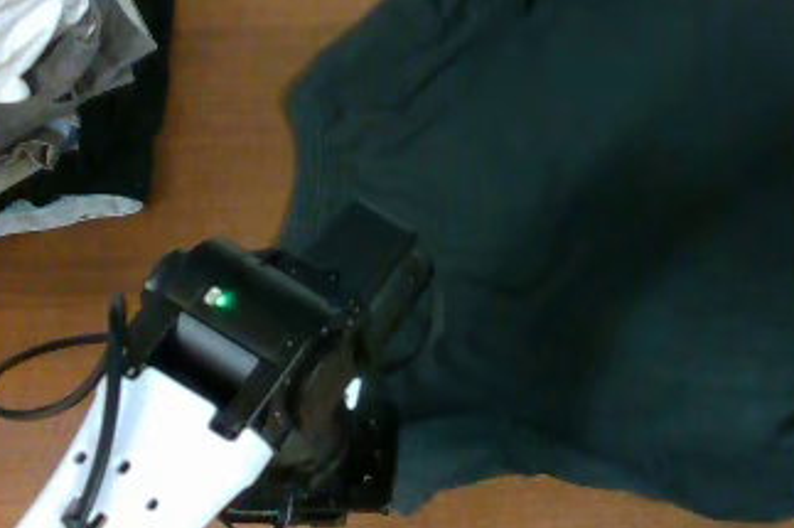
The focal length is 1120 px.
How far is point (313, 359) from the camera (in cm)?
46.7
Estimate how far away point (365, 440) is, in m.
0.61
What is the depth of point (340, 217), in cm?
54.2
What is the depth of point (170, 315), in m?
0.45
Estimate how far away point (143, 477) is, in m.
0.42
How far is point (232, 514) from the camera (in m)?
0.60
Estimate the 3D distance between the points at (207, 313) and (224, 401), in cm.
3.8
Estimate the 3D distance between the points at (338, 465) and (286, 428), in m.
0.11
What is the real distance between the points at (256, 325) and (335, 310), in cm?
3.3
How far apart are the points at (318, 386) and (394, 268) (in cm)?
10.5
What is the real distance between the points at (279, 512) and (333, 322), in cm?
17.8
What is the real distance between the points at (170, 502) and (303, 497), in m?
0.17
